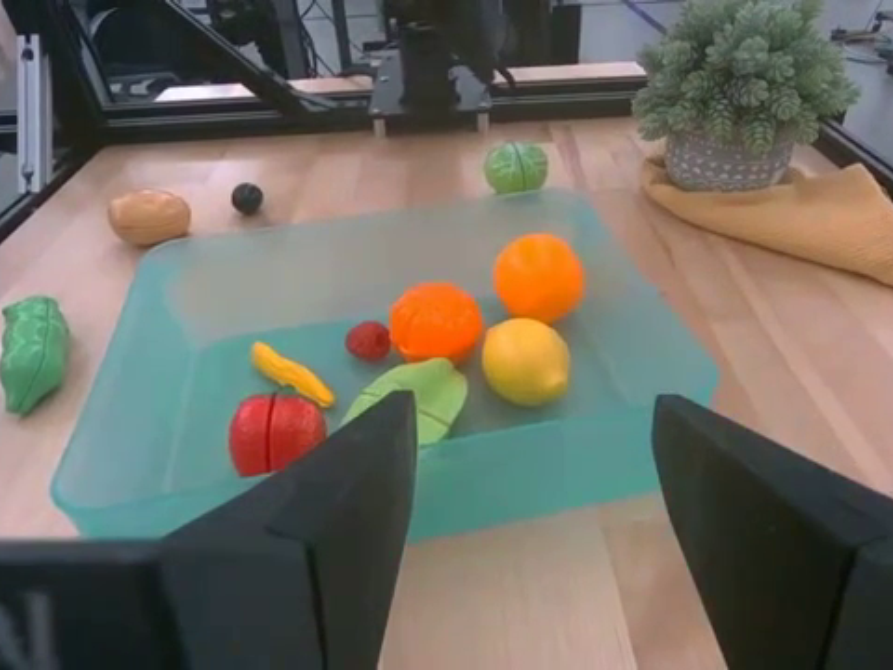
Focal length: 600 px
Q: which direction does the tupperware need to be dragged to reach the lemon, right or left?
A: Right.
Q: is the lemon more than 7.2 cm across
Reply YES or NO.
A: NO.
